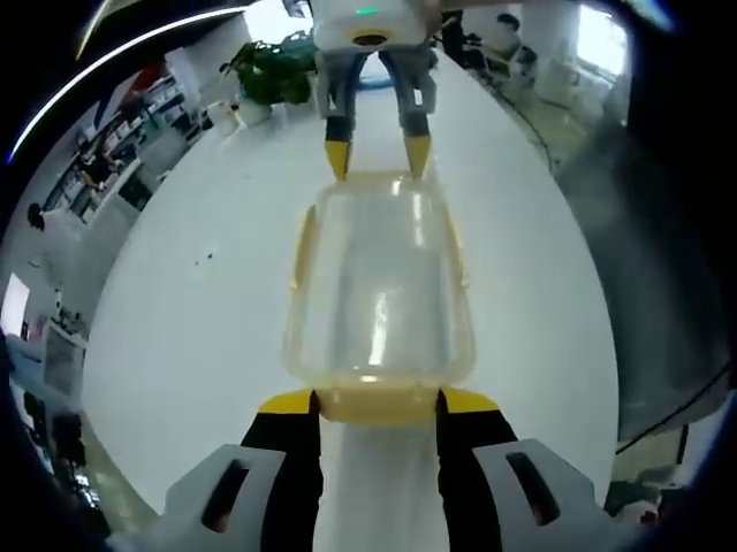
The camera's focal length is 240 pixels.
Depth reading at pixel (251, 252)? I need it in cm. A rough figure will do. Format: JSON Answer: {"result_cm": 33}
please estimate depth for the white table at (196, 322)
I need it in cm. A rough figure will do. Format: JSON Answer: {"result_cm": 29}
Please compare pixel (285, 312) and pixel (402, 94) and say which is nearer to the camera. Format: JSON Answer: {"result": "pixel (402, 94)"}
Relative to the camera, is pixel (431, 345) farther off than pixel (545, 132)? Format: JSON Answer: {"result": false}
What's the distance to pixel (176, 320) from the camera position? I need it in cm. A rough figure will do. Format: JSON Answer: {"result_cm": 30}
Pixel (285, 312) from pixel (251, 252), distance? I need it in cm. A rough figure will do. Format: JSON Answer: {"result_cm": 12}
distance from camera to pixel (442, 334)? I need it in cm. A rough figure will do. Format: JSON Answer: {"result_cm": 20}
